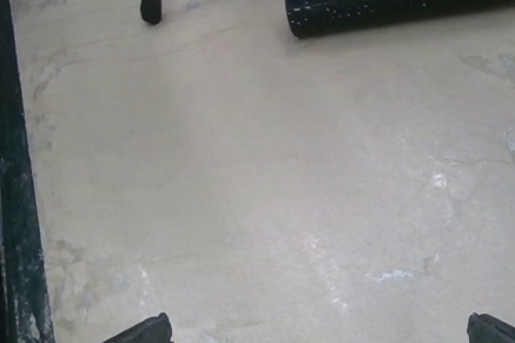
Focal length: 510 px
(1) Which side of the photo is the pink pole near (157, 4) on, left or right?
Solution: Left
(2) From the point of view of a person staring straight into this camera, is the pink pole near (157, 4) toward their right or left?
Solution: Right
